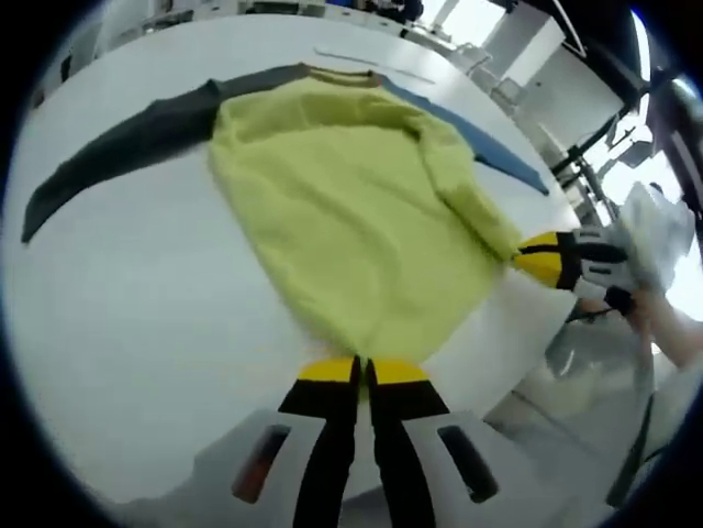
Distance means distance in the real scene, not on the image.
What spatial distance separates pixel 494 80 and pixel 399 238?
12.506 feet

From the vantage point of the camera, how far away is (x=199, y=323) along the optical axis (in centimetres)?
10.6

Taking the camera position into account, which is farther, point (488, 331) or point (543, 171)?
point (543, 171)

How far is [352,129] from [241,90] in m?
0.142

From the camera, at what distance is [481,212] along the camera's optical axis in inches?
7.83

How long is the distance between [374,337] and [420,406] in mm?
72

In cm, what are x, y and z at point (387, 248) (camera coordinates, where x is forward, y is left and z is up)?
(16.9, -1.9, 0.7)

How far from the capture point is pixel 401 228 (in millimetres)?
182

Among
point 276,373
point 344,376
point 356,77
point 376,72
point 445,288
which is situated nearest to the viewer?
point 344,376

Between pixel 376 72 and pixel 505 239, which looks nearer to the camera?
pixel 505 239

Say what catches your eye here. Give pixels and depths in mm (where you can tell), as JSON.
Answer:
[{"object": "yellow garment", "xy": [352, 210], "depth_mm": 172}, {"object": "white table", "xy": [133, 287]}]

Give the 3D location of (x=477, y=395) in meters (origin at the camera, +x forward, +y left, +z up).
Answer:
(0.146, -0.094, -0.111)

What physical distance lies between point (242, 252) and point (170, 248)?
0.053 metres

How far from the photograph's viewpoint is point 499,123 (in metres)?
0.498

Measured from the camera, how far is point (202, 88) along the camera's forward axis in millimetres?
176

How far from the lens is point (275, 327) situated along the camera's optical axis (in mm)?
123

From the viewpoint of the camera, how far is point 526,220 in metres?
0.291

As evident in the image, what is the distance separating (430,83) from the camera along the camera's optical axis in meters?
0.419
